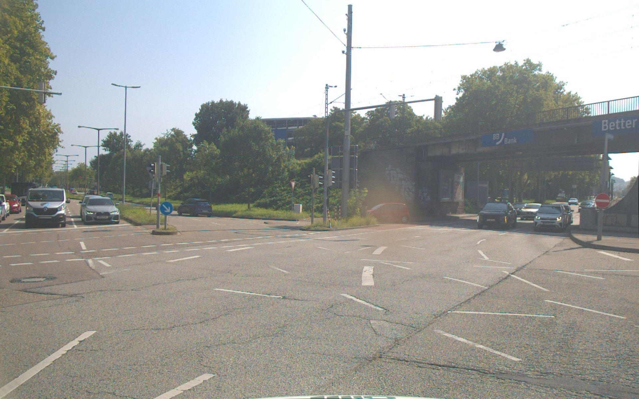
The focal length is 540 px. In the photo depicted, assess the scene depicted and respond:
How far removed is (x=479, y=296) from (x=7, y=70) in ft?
85.6

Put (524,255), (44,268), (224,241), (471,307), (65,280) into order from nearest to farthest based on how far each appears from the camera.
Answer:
(471,307) → (65,280) → (44,268) → (524,255) → (224,241)

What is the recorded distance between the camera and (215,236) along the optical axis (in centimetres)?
2329

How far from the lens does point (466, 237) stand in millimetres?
24892

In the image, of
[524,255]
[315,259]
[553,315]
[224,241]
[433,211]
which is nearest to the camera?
[553,315]

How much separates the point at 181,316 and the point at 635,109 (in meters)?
31.7

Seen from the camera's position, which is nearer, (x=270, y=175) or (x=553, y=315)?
(x=553, y=315)

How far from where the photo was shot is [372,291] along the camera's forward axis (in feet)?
32.3

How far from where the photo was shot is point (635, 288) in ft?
34.6

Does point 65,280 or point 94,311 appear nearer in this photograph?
point 94,311

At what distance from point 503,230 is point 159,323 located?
26.6 metres

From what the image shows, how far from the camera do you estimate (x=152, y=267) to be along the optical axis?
13.1 meters

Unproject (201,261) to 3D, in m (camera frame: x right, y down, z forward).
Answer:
(-3.35, 1.67, 14.56)

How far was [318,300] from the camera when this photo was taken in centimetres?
890

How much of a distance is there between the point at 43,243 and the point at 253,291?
44.7ft

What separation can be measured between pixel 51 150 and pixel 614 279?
189ft

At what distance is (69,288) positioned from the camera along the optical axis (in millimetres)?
9904

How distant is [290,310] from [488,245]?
14.6 metres

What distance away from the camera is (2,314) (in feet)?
25.7

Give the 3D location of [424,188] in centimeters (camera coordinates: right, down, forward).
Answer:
(900, -68, 4857)

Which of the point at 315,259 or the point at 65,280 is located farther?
the point at 315,259

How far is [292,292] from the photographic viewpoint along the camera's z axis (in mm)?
9636

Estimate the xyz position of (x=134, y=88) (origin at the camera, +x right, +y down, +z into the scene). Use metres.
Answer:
(-16.10, -8.70, 45.47)
